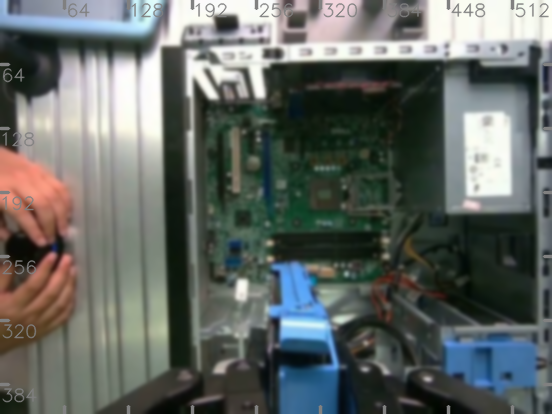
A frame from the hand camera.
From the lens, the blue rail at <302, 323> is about 127 mm away.
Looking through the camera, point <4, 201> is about 410 mm away.
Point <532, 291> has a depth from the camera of 324 mm.
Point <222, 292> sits 467 mm from the camera.
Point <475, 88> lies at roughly 313 mm from the camera.
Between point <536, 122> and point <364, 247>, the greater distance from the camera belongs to point <364, 247>.
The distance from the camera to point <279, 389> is 118 mm.
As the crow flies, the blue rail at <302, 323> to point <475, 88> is 300 mm.
